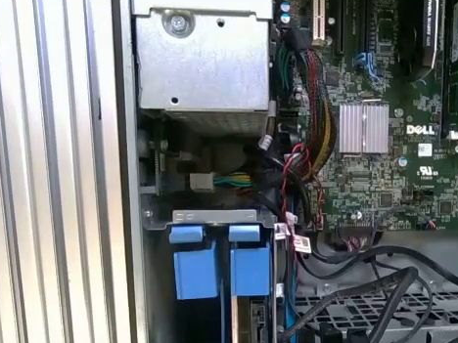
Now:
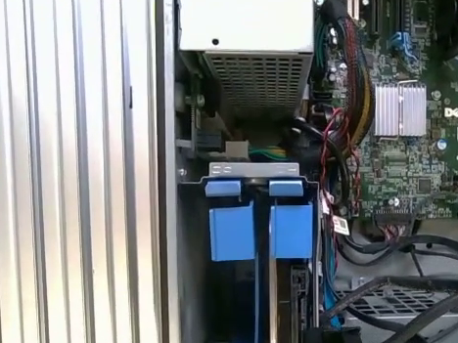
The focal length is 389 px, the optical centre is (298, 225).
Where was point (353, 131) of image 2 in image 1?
[314, 159]
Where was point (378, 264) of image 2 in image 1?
[340, 275]
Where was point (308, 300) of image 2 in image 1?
[268, 327]
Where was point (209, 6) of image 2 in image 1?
[168, 65]
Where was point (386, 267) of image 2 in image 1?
[348, 275]
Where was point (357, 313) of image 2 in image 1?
[314, 329]
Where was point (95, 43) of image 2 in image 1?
[61, 54]
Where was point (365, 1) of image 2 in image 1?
[331, 20]
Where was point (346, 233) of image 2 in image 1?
[308, 250]
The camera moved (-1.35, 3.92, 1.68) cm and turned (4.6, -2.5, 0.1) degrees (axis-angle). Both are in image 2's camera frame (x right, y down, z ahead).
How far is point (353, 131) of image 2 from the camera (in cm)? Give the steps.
Match in image 1: (314, 159)
Lens distortion: small
With the camera's turn undone = (314, 159) rotated by (-4.6, 2.5, -0.1) degrees = (331, 191)
Disparity in y = 191 - 131 = 60 px
Pixels from centre = 191 - 225 = -34 px
Depth = (focal length * move down - pixels from centre * move ahead) / disparity = (389 * 3.92 - (-34) * 1.68) / 60 = (1524.88 - (-57.12)) / 60 = 1582 / 60 = 26.4 cm
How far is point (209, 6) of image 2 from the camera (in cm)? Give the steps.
Match in image 1: (168, 65)
Lens distortion: small
With the camera's turn undone = (168, 65) rotated by (-4.6, 2.5, -0.1) degrees = (190, 102)
Disparity in y = 102 - 6 = 96 px
Pixels from centre = 102 - 225 = -123 px
Depth = (focal length * move down - pixels from centre * move ahead) / disparity = (389 * 3.92 - (-123) * 1.68) / 96 = (1524.88 - (-206.64)) / 96 = 1731.52 / 96 = 18.0 cm
